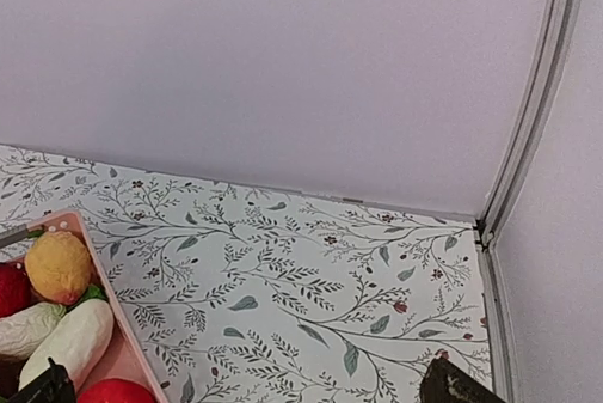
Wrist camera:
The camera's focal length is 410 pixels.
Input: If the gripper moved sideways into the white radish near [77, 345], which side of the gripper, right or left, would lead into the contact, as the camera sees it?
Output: Left
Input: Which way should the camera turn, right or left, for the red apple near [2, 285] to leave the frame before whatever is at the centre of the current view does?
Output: Right
